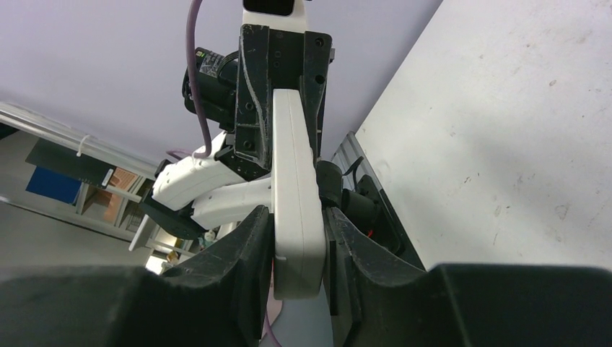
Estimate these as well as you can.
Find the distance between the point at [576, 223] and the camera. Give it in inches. 9.9
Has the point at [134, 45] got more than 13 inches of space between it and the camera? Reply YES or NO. YES.
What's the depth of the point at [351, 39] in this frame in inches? 25.7
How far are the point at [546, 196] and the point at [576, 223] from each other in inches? 1.4
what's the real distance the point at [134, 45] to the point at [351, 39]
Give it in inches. 17.4
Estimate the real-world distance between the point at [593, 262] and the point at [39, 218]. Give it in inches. 163.3
